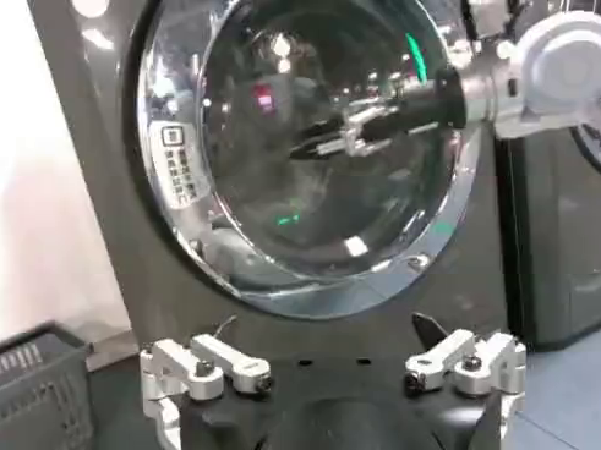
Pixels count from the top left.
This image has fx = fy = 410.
- Work out how far the point at column 0, row 192 is from the camera's viewpoint.
- Depth: 109.5 cm.
- In terms of depth, which comes first from the camera: the point at column 178, row 171 or the point at column 331, row 278?
- Pretty sure it's the point at column 178, row 171.
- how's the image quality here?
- Bright, a bit soft, with glare
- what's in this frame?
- A robot's white and black gripper hardware is in front of a dark grey front-loading washer or dryer with a round glass door, with a grey plastic basket at the lower left.
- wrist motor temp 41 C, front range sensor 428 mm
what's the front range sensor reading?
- The front range sensor reads 428 mm.
- Which is the closer of the two, the point at column 223, row 71 or the point at column 544, row 368?
- The nearer one is the point at column 223, row 71.
- In terms of distance from the camera, does the point @ column 287, row 124 exceed the point at column 136, row 380? Answer yes or no.
- No.
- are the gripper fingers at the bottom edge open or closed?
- Open, spread wide apart
